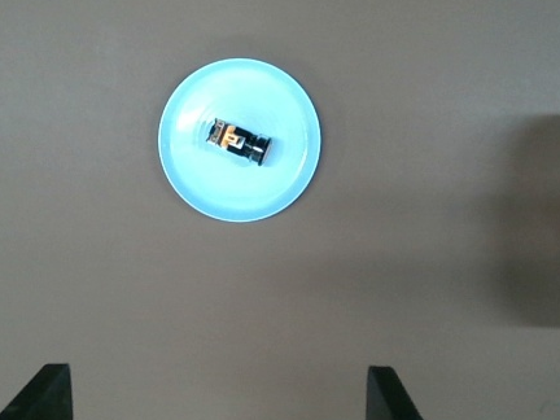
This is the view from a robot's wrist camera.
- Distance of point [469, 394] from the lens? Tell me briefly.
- Roughly 0.639 m.
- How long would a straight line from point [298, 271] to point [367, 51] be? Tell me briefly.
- 0.270 m
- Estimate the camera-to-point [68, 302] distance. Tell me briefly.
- Approximately 0.601 m.
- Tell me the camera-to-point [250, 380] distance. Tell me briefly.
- The camera is 0.624 m from point [250, 380].
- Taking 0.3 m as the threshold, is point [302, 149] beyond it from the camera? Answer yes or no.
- Yes.
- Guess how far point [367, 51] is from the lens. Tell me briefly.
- The depth is 0.582 m.
